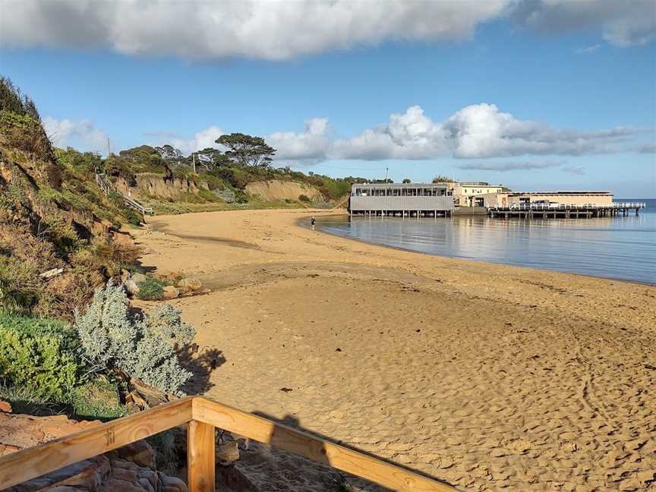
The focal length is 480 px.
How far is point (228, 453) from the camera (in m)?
4.082
